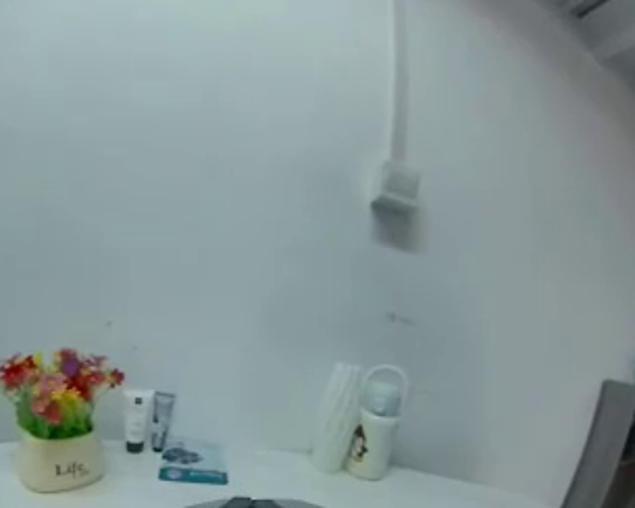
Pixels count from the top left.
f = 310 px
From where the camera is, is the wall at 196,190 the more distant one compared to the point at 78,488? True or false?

True.

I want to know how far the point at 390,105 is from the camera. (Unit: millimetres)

Measured from the camera, the point at 390,105 is 746 mm away.

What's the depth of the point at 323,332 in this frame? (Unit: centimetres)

The estimated depth of the point at 323,332 from the camera is 62.3 cm.

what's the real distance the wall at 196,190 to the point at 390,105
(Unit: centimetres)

Measured point to point, the wall at 196,190 and the point at 390,105 are 47.8 cm apart.

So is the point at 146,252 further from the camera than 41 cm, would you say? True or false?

True.

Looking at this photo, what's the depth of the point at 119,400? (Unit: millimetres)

Along the camera's viewing axis, the point at 119,400 is 458 mm out.

